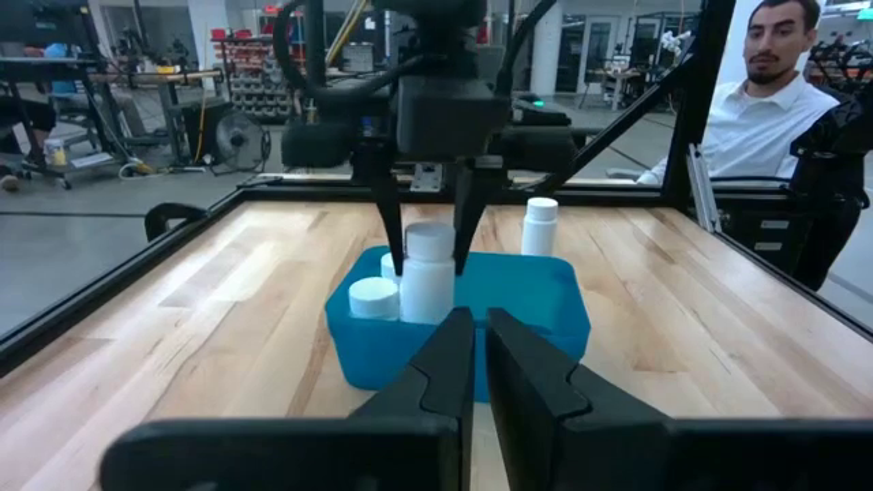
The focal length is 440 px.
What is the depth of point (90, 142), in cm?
356.1
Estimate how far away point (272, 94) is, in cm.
378.1
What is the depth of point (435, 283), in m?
0.314
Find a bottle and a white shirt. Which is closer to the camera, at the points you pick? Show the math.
Bottle: at (428, 263), depth: about 31.1 cm
White shirt: at (756, 124), depth: about 111.4 cm
Compare the depths: 31.1 < 111.4
Answer: bottle
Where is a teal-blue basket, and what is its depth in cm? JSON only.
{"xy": [520, 284], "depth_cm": 41.8}
